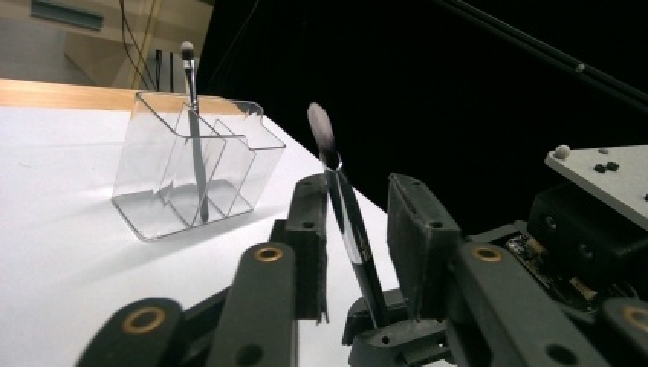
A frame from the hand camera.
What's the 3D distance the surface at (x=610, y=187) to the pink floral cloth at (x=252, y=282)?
There isn't a pink floral cloth in this view.

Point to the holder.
(x=190, y=164)

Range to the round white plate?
I can't answer that: there isn't a round white plate in the photo.

